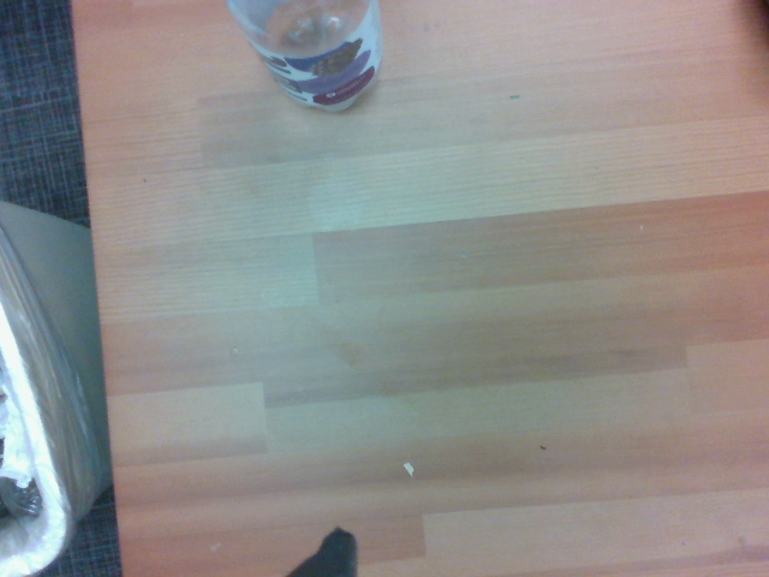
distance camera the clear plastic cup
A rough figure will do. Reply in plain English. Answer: Estimated at 14 inches.
